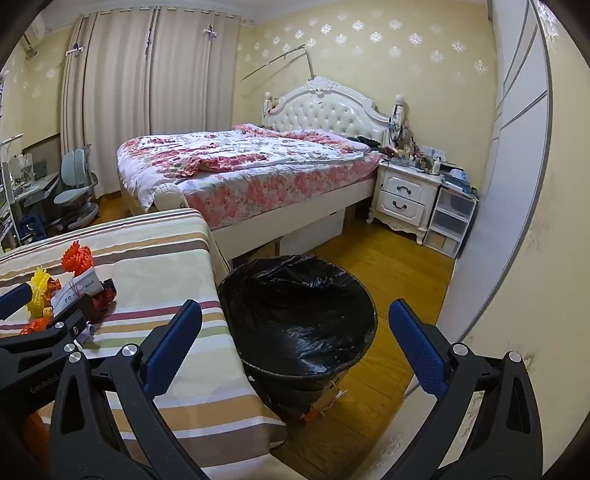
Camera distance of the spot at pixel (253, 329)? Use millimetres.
approximately 413 mm
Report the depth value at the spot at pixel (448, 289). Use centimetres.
approximately 116 cm
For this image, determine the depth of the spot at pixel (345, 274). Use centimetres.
approximately 43 cm
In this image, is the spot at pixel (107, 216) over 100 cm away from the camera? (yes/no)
yes
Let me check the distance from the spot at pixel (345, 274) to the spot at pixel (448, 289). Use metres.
approximately 1.15 m
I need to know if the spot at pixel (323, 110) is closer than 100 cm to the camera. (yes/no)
no
